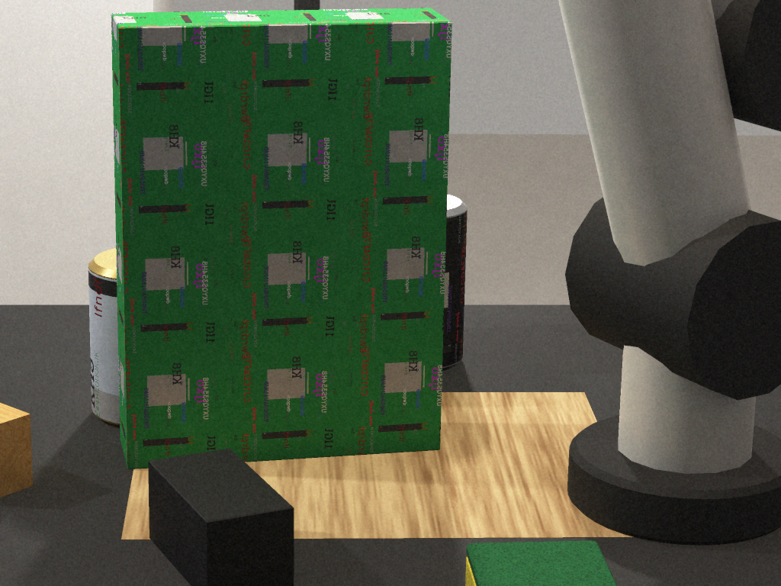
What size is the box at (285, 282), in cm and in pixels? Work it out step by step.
True size: about 28.7 cm
Edges: (281, 11), (288, 458)
Size in the image = sqrt((288 - 281)^2 + (458 - 11)^2) = 447 px
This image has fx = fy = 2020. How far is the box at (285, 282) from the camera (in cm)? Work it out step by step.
Depth = focal length * true size / size in the image = 2020 * 28.7 / 447 = 129.7 cm
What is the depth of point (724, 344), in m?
1.16
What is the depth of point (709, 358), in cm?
115.6
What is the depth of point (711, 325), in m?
1.15
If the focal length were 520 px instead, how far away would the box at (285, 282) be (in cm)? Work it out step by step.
Depth = focal length * true size / size in the image = 520 * 28.7 / 447 = 33.4 cm
